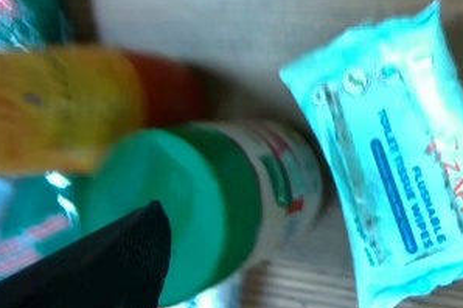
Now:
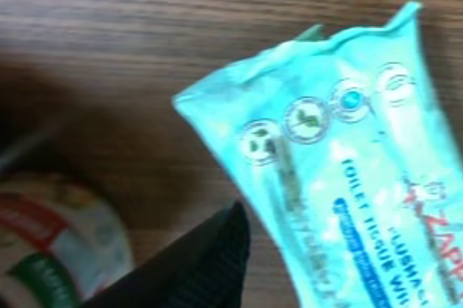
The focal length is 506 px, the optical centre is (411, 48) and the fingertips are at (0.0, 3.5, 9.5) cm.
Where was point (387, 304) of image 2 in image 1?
[407, 223]
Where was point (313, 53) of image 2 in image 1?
[363, 37]
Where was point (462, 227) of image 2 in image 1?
out of view
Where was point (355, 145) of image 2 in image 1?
[388, 101]
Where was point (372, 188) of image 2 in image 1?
[401, 135]
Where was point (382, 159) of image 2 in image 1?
[409, 114]
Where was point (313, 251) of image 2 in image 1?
[353, 172]
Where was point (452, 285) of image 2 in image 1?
[462, 218]
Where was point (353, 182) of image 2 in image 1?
[386, 128]
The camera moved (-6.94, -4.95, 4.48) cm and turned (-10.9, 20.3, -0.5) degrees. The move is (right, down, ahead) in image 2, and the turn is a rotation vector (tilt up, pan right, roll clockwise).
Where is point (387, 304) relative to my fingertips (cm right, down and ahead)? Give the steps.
In image 1: (407, 223)
Lens distortion: small
Corrected for the turn = (407, 223) rotated by (10.9, -20.3, 0.5) degrees = (222, 127)
Shift in y = 127 - 304 = -177 px
Pixels from centre = 127 - 48 = 79 px
Depth = (focal length × move down - pixels from centre × move ahead) / shift = (506 × (-4.95) - 79 × 4.48) / (-177) = (-2504.7 - 353.92) / (-177) = -2858.62 / (-177) = 16.2 cm
Right of the camera = (x - centre x) × depth / focal length = (387 - 411) × 16.2 / 506 = -0.8 cm
Down from the camera = (y - centre y) × depth / focal length = (304 - 48) × 16.2 / 506 = 8.2 cm
From the fingertips = (right, down, depth) - fingertips = (-0.8, 8.2, 16.2) - (0.0, 3.5, 9.5) = (-0.8, 4.7, 6.7) cm
Between the fingers? no
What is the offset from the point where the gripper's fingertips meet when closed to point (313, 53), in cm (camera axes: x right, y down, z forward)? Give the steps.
In image 1: (363, 37)
Lens distortion: small
Corrected for the turn = (363, 37) rotated by (10.9, -20.3, 0.5) degrees = (164, -70)
Shift in x = 164 - 313 = -149 px
Pixels from centre = 164 - 411 = -247 px
Depth = (focal length × move right - pixels from centre × move ahead) / shift = (506 × (-6.94) - (-247) × 4.48) / (-149) = (-3511.64 - (-1106.56)) / (-149) = -2405.08 / (-149) = 16.1 cm
Right of the camera = (x - centre x) × depth / focal length = (313 - 411) × 16.1 / 506 = -3.1 cm
Down from the camera = (y - centre y) × depth / focal length = (53 - 48) × 16.1 / 506 = 0.2 cm
From the fingertips = (right, down, depth) - fingertips = (-3.1, 0.2, 16.1) - (0.0, 3.5, 9.5) = (-3.1, -3.3, 6.6) cm
Between the fingers? no
